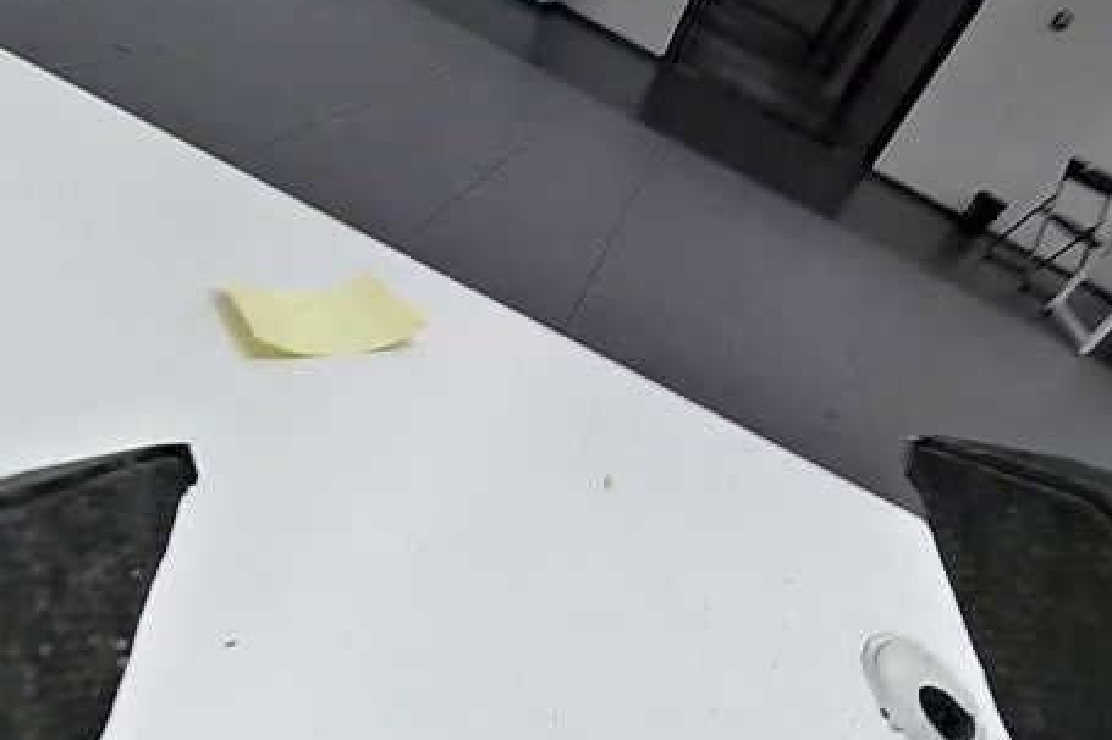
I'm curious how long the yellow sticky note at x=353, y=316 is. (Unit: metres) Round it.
0.08
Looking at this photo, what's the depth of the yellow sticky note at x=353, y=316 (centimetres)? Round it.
36
